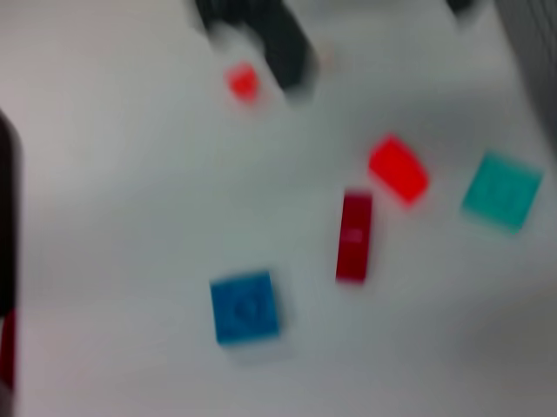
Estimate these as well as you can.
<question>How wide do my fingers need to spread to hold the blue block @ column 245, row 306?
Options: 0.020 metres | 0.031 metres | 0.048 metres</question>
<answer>0.031 metres</answer>
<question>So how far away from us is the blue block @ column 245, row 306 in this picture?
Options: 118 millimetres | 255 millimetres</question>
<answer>255 millimetres</answer>
